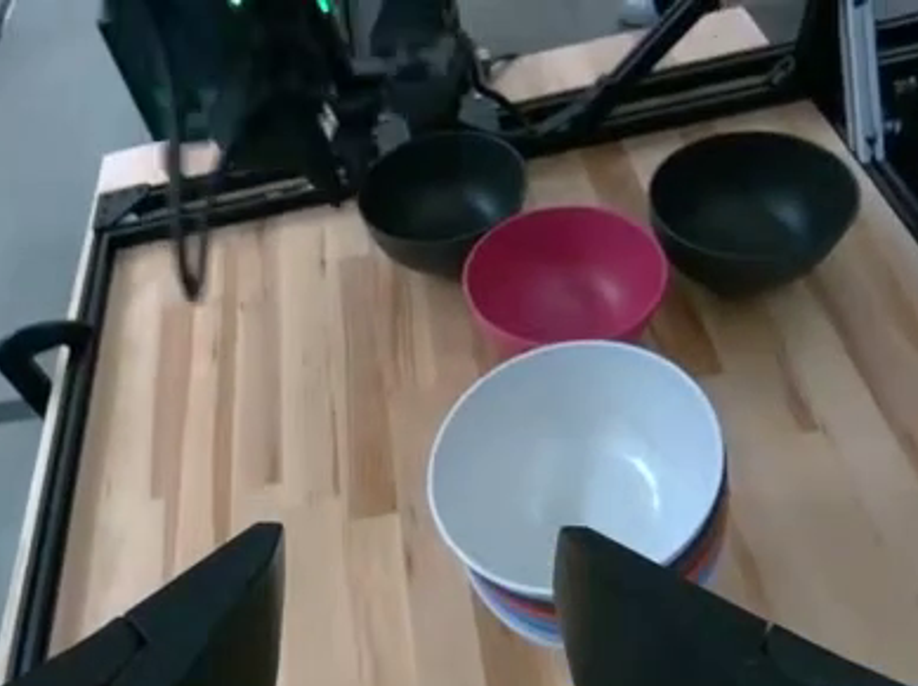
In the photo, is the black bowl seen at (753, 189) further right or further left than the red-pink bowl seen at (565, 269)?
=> Right
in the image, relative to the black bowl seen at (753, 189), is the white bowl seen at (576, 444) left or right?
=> Left
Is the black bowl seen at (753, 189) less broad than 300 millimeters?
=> Yep
